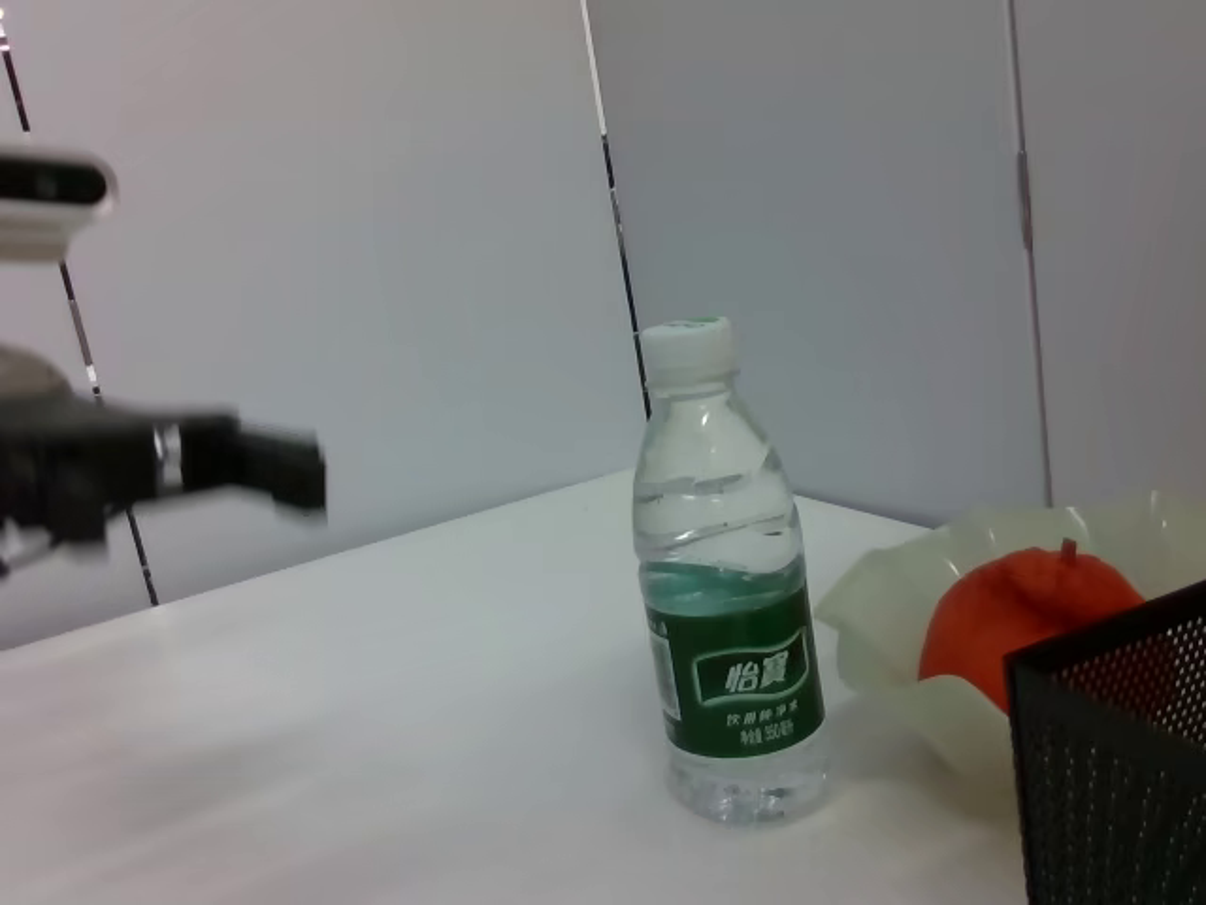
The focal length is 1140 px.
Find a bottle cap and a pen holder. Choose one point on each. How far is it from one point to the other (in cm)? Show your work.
Bottle cap: pixel (688, 353), depth ~ 37.4 cm
Pen holder: pixel (1107, 856), depth ~ 24.3 cm
Offset across the image ~ 14.3 cm
Depth offset = 37.4 - 24.3 = 13.1 cm
Distance = sqrt(offset across the image**2 + depth offset**2) = sqrt(14.3**2 + 13.1**2) = 19.4 cm
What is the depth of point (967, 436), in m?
0.645
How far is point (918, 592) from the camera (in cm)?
48.2
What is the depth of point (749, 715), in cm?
39.1
